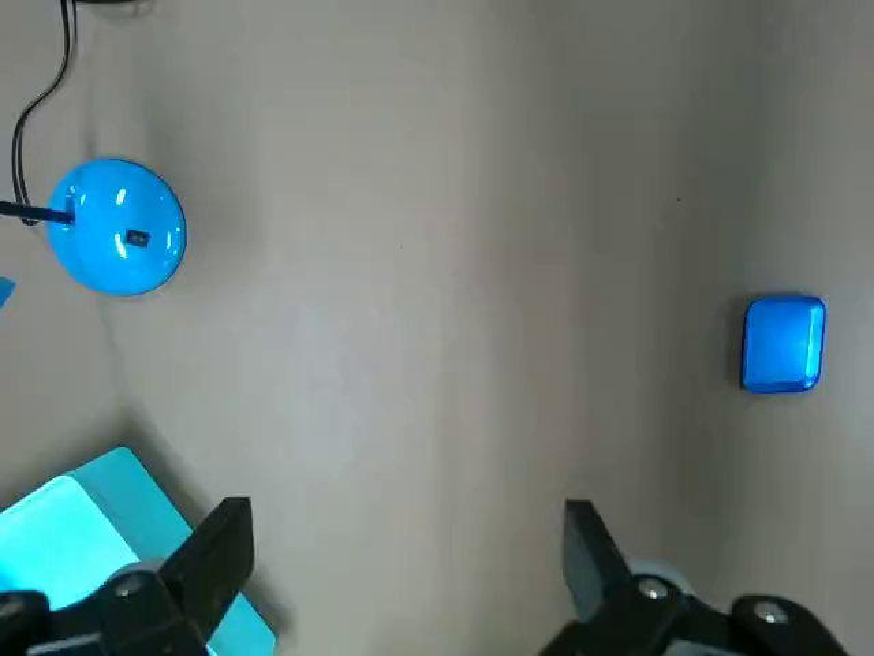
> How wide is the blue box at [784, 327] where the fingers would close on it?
approximately 3.1 inches
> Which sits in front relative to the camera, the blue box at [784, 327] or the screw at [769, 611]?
the screw
